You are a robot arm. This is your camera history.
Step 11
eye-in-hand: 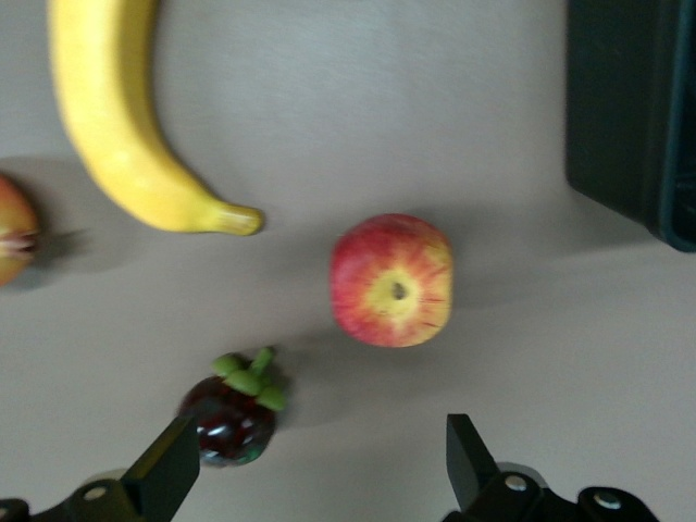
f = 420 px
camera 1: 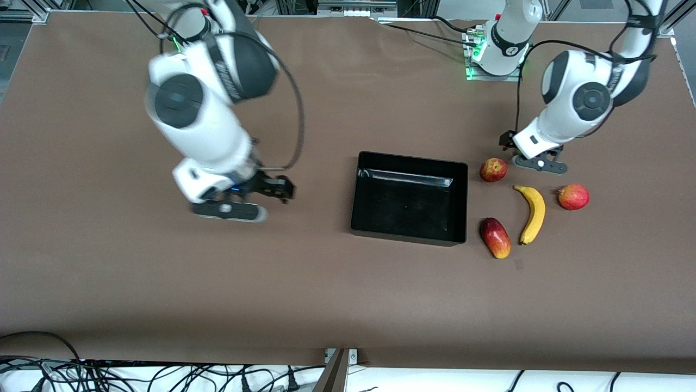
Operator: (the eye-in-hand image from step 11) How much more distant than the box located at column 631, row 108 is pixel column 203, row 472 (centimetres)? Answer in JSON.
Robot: {"estimate_cm": 15.4}
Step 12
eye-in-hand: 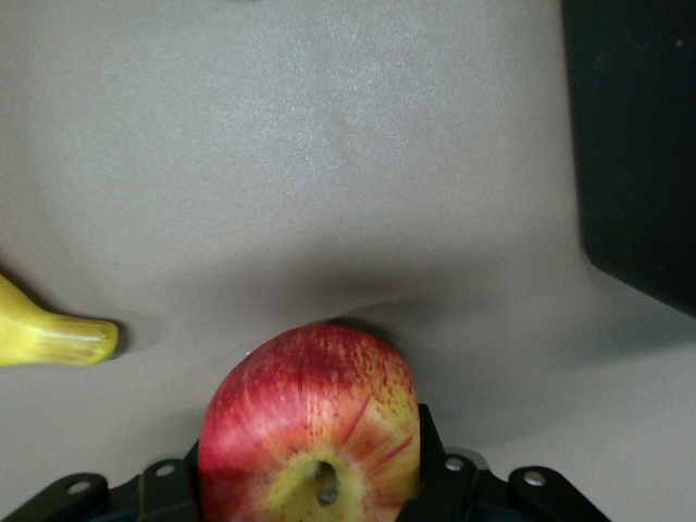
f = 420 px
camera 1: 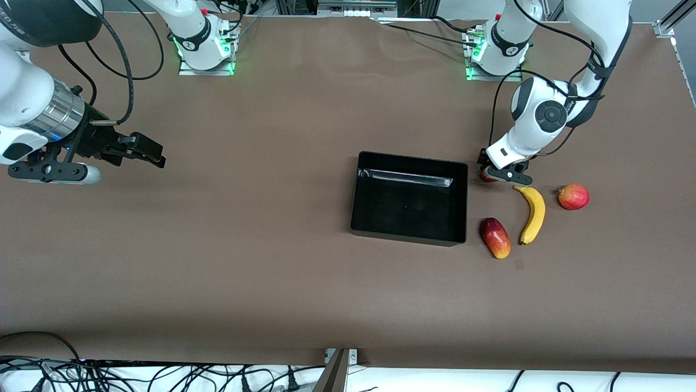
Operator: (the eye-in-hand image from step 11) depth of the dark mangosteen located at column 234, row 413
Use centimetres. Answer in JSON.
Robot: {"estimate_cm": 24.7}
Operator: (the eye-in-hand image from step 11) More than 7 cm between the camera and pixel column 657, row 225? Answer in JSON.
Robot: {"estimate": true}
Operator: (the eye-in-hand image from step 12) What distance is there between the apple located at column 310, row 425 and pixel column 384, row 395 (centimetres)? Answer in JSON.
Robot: {"estimate_cm": 2.2}
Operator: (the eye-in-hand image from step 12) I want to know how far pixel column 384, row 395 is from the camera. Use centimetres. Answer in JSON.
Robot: {"estimate_cm": 11.6}
